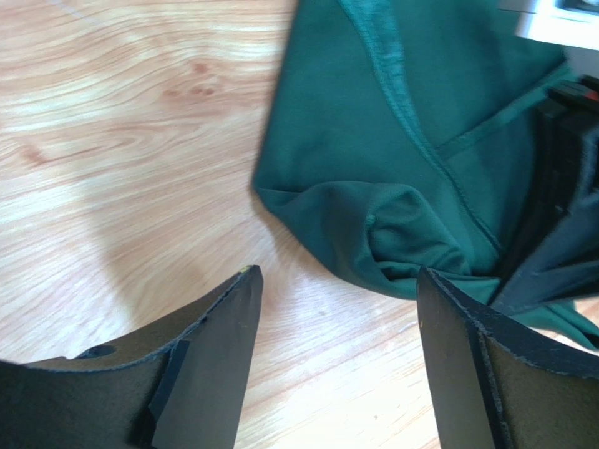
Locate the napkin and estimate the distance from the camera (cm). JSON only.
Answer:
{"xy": [376, 121], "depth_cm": 22.4}

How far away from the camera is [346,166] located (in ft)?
0.708

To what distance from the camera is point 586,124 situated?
15.8 cm

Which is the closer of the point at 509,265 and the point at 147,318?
the point at 147,318

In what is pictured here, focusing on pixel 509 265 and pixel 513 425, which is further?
pixel 509 265

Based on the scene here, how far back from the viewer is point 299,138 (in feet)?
0.684

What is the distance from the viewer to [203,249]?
0.192 m

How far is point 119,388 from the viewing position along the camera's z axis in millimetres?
57

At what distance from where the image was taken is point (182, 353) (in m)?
0.079

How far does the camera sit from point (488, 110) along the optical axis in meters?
0.250

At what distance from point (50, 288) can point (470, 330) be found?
0.533 feet

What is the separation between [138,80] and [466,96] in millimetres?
187

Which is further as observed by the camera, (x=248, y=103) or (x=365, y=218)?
(x=248, y=103)

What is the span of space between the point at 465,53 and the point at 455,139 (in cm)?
5.7

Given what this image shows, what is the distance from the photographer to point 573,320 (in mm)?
252

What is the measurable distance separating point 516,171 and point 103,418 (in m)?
0.254

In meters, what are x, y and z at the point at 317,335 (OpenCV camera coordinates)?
(0.010, 0.057, 0.209)

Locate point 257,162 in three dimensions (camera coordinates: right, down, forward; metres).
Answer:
(-0.020, -0.030, 0.203)
